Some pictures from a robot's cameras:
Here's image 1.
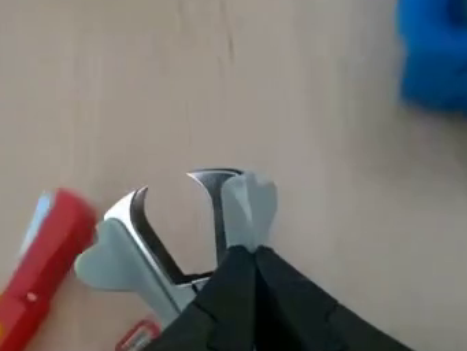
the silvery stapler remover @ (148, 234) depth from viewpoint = 14.1 cm
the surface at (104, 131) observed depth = 17.4 cm
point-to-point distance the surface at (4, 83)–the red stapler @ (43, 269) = 8.8 cm
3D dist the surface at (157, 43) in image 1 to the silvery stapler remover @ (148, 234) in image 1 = 8.5 cm
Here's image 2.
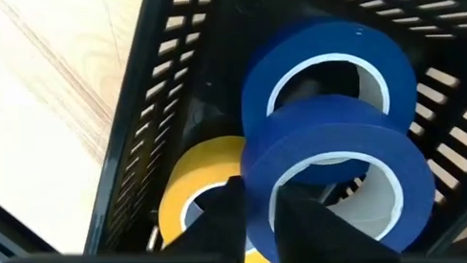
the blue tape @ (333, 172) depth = 12.1 cm
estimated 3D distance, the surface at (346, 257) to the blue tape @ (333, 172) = 6.7 cm
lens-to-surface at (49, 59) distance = 13.0 cm
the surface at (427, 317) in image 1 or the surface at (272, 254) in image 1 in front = The surface at (272, 254) in image 1
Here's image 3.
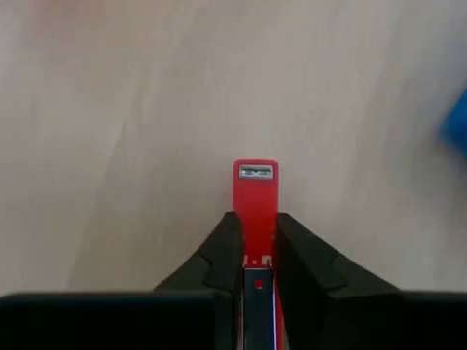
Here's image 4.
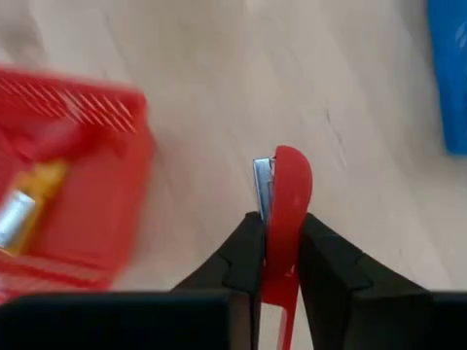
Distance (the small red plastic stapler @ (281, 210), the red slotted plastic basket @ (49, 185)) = 17.0 cm
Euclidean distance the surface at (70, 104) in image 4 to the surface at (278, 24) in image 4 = 14.0 cm
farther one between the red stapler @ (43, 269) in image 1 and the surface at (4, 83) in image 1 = The surface at (4, 83) in image 1
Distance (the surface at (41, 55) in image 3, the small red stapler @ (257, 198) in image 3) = 9.4 cm
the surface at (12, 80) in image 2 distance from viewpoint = 13.4 cm
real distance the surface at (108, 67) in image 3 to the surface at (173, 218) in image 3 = 6.1 cm
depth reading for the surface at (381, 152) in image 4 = 19.5 cm
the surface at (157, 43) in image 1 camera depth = 18.4 cm
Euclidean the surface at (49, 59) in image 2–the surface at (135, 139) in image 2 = 6.6 cm
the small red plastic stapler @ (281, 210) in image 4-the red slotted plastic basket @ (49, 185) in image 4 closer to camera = The small red plastic stapler
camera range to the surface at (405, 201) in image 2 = 9.8 cm
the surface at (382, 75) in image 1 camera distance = 16.9 cm
